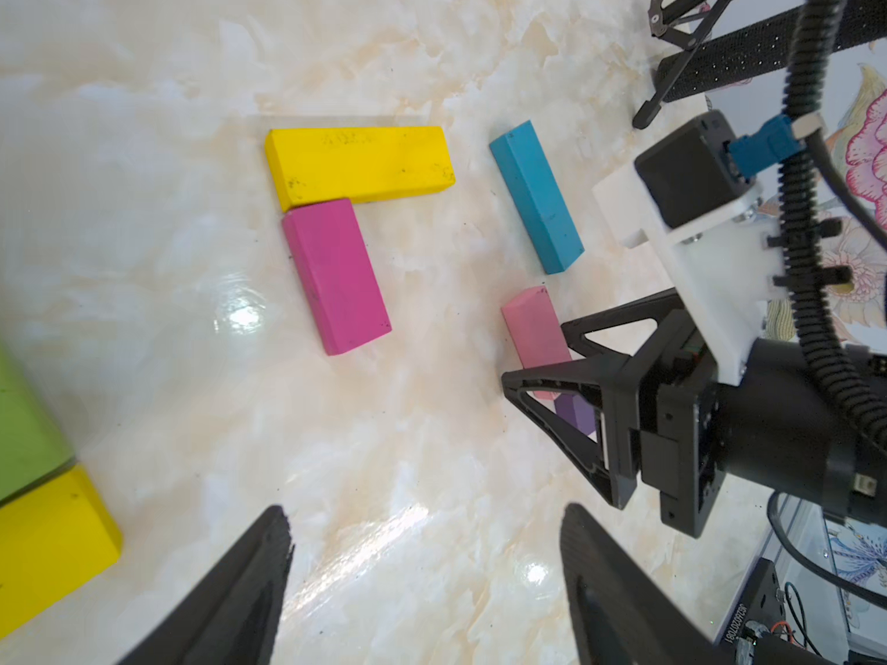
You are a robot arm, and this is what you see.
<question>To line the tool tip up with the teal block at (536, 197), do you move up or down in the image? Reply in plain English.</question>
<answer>To point straight at the teal block at (536, 197), the robot's hand shifts in its camera picture up.</answer>
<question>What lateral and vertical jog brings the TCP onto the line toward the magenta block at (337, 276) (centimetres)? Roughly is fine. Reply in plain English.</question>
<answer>Aiming the tool tip at the magenta block at (337, 276) without moving forward requires 4 centimeters to the left and 2 centimeters up.</answer>
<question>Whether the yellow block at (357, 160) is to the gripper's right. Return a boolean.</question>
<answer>False</answer>
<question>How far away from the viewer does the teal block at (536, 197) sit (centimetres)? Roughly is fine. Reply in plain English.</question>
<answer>In camera coordinates, the teal block at (536, 197) has a depth of 24 centimeters.</answer>
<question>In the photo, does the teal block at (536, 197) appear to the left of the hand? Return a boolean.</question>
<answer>False</answer>
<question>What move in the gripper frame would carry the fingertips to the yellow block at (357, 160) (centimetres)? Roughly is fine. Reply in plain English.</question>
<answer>Measured from the fingertips in the gripper's own frame, the yellow block at (357, 160) lies 3 centimeters to the left, 6 centimeters up and 12 centimeters forward.</answer>
